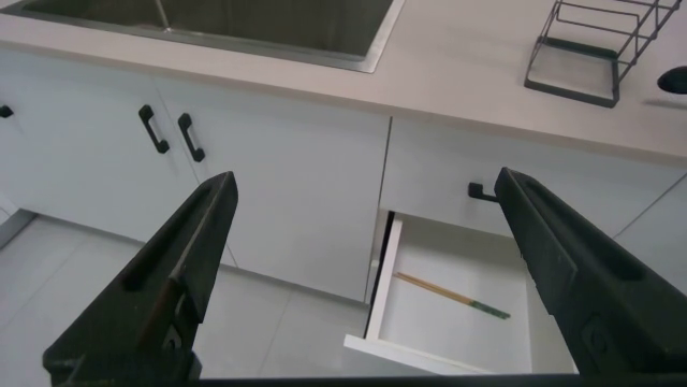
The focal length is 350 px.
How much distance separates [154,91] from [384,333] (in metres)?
0.57

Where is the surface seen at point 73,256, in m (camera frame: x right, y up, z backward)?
(-0.813, -0.174, -1.054)

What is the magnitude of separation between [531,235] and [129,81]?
1.953 feet

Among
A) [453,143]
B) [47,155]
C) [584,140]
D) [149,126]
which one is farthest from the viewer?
[47,155]

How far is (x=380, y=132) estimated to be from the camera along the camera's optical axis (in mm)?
477

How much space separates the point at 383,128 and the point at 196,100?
0.28 meters

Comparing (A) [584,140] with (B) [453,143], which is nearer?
(A) [584,140]

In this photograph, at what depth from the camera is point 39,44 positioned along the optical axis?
0.51 meters

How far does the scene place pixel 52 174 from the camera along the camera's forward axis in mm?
822

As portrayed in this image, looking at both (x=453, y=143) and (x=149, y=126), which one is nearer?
(x=453, y=143)

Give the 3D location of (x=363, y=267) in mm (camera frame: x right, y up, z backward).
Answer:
(53, -153, -784)

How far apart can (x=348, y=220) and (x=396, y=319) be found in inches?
8.30

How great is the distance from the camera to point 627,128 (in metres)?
0.40

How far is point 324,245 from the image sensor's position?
754 mm

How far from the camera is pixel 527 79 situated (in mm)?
444

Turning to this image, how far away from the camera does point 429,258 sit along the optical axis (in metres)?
0.74

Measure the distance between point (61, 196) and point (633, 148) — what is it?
46.15 inches

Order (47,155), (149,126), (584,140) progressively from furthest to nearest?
(47,155)
(149,126)
(584,140)

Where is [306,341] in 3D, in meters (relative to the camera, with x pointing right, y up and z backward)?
(-0.087, -0.372, -0.910)

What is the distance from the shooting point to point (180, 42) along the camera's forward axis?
1.672 feet

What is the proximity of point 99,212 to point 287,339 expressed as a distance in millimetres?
595

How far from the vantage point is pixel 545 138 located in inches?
15.71
